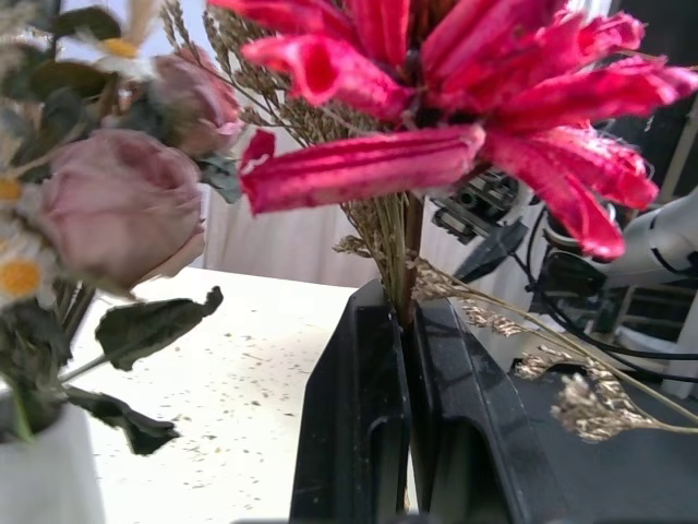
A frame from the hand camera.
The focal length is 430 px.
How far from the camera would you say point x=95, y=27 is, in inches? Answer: ~4.5 inches.
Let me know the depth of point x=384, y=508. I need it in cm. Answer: ~6.4 centimetres.
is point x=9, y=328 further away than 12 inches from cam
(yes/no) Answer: No.
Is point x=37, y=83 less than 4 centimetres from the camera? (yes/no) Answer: No.
